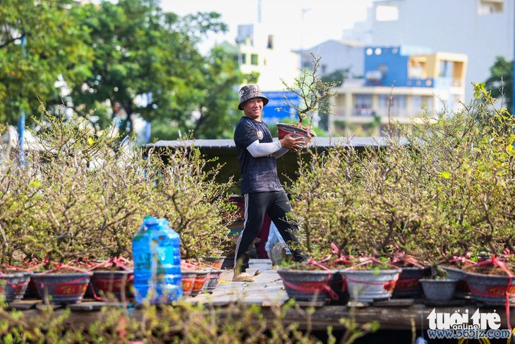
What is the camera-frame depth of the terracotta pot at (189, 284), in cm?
1367.3
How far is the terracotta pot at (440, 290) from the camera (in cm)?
1327.9
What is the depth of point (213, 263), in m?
17.799
